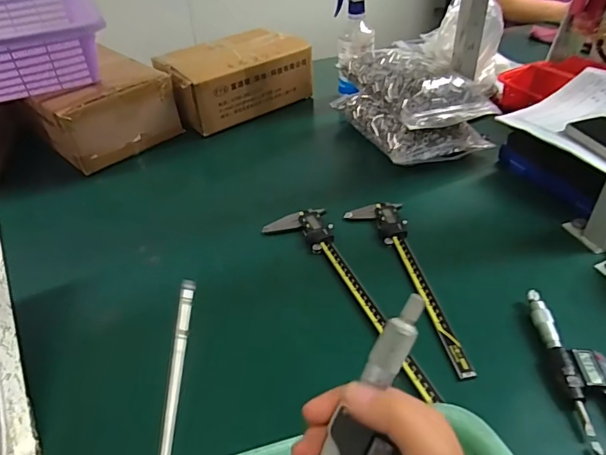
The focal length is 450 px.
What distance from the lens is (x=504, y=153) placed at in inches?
28.00

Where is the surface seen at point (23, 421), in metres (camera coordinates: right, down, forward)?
(-0.254, 0.176, 0.413)

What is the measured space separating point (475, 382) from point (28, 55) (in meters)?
0.757

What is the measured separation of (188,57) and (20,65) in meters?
0.297

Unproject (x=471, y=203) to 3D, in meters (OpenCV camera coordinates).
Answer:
(0.254, -0.036, 0.685)

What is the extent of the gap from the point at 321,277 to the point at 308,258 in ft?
0.129

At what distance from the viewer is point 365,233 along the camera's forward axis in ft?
2.010

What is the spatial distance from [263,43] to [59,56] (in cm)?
37.4

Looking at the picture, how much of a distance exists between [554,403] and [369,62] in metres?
0.570

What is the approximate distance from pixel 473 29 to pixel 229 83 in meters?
0.422

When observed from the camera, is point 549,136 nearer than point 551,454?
No

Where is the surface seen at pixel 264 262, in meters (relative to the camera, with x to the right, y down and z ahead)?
(-0.050, 0.045, 0.584)

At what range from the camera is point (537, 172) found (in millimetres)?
665

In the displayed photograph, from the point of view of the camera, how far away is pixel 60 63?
720 mm

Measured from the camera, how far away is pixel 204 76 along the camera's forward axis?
816 millimetres

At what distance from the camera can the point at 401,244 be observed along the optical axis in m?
0.582

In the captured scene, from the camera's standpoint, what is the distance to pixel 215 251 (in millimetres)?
616

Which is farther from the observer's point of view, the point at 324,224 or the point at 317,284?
the point at 324,224

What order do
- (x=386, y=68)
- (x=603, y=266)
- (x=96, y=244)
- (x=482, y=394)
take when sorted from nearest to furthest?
(x=482, y=394), (x=603, y=266), (x=96, y=244), (x=386, y=68)

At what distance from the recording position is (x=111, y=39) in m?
2.150

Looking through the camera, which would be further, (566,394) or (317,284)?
(317,284)

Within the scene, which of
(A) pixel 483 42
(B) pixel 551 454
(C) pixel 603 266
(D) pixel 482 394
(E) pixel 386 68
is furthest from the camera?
(A) pixel 483 42

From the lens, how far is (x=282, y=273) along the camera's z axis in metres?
0.564
